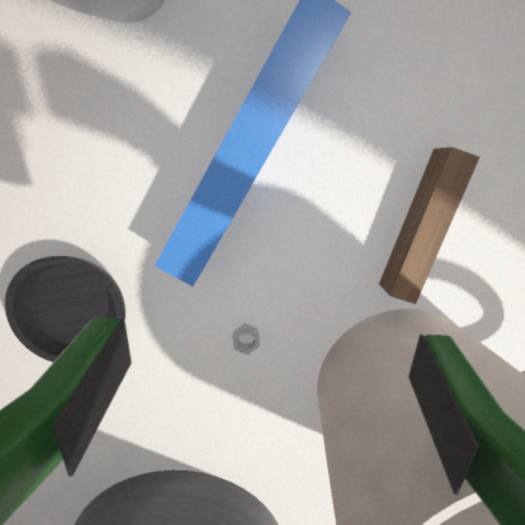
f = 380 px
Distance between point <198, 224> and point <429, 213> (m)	0.100
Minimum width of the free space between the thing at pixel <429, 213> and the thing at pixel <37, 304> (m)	0.125
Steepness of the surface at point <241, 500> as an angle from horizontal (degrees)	89
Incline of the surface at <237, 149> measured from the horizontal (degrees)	0
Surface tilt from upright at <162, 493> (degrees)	1
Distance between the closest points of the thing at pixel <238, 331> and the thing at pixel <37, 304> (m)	0.052
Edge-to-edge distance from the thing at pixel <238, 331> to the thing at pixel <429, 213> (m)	0.066
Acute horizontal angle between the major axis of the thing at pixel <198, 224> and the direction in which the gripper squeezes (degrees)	62
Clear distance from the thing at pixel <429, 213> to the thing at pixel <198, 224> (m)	0.064
